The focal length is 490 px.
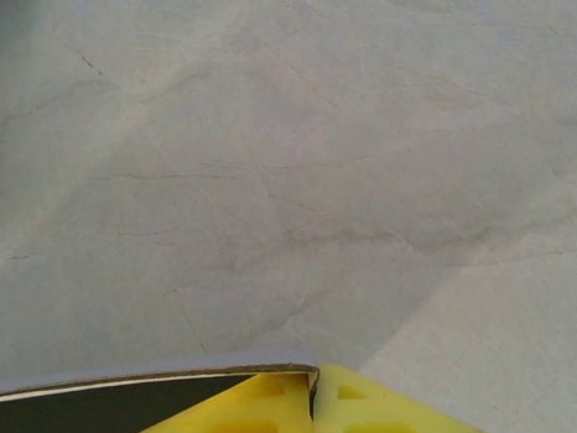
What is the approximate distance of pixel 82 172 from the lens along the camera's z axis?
25.9 centimetres

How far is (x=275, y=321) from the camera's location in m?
0.236

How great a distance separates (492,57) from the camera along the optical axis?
0.918ft

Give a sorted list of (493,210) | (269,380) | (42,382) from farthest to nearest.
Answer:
(493,210) → (42,382) → (269,380)

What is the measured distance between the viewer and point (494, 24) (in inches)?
11.31

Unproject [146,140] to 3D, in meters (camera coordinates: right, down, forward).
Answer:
(-0.076, -0.041, 0.264)

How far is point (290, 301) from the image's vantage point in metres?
0.238

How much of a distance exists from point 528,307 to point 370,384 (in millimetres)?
188

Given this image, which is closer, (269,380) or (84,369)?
(269,380)

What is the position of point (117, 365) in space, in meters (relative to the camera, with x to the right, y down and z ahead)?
(-0.080, 0.070, 0.230)

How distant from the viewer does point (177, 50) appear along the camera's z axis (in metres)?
0.281

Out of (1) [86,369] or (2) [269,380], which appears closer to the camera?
(2) [269,380]

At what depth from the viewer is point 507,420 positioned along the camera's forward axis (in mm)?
222

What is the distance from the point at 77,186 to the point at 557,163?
0.846ft

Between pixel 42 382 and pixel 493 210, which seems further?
pixel 493 210

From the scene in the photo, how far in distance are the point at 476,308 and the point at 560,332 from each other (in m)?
0.042

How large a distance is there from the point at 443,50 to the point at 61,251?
23.8 cm

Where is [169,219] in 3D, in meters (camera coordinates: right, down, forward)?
(-0.061, 0.002, 0.251)

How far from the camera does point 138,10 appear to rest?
29.0 cm

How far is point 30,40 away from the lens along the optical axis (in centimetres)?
28.3

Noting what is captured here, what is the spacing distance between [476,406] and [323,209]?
11.8 cm

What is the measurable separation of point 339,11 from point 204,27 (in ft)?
0.266

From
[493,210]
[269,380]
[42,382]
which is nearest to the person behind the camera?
[269,380]
